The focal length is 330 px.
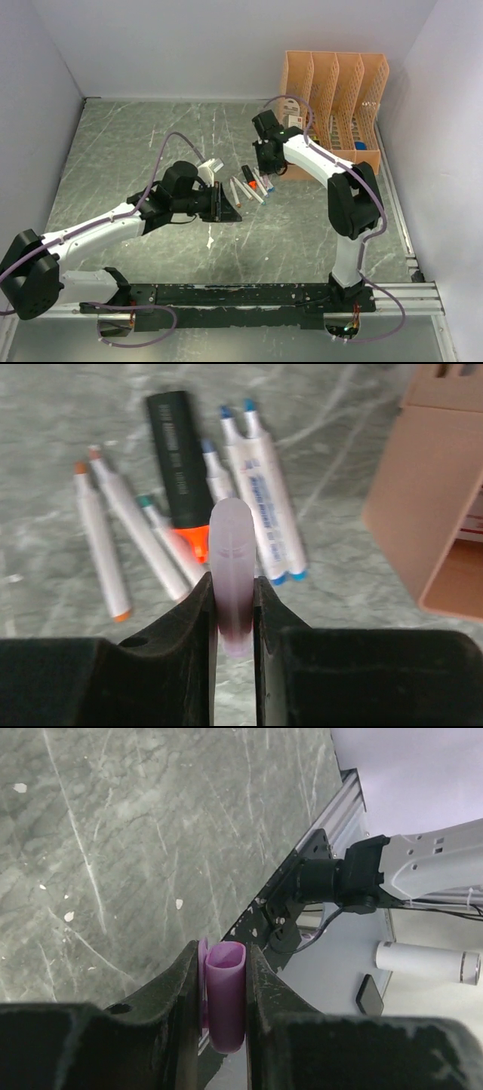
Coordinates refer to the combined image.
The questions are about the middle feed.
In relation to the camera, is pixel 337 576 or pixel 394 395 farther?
pixel 337 576

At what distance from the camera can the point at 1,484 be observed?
209mm

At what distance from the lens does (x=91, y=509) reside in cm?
20.7

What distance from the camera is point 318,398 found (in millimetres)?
171

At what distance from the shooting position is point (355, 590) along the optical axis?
0.720ft

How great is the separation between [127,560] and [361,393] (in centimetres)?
17.7

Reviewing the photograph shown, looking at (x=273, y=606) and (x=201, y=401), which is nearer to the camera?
(x=273, y=606)

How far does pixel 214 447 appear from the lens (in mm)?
187

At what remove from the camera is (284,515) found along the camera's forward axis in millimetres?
191

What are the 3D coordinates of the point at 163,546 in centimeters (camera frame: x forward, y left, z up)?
(21.6, 5.1, -0.1)

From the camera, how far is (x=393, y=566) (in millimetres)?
144

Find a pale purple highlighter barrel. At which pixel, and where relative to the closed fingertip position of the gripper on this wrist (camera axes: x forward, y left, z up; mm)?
(231,553), offset (-24, 3, 15)

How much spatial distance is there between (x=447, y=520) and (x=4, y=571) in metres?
0.275

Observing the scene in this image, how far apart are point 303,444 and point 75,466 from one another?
0.137m

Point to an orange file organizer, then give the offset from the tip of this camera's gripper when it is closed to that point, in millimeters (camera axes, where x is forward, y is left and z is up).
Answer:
(447, 514), offset (-40, -72, 28)

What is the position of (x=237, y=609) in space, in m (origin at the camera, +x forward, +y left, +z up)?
(0.103, 0.001, -0.020)

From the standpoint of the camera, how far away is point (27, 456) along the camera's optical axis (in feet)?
0.655

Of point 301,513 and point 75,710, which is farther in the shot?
point 301,513

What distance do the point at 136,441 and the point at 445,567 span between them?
0.576 ft
